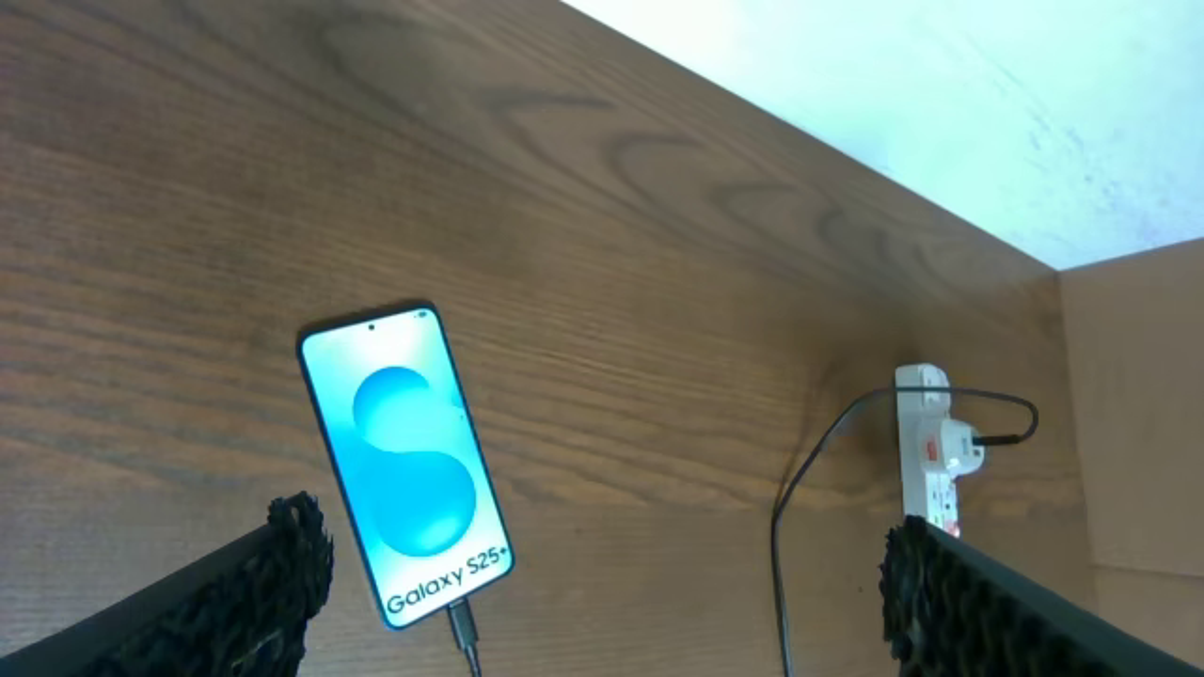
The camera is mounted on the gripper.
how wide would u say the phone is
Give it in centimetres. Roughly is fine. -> 7 cm.
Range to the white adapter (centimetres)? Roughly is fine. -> 54 cm.
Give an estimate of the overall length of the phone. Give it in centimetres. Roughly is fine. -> 16 cm.
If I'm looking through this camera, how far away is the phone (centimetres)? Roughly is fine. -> 32 cm.
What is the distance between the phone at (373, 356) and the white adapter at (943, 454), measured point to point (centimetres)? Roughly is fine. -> 48 cm.
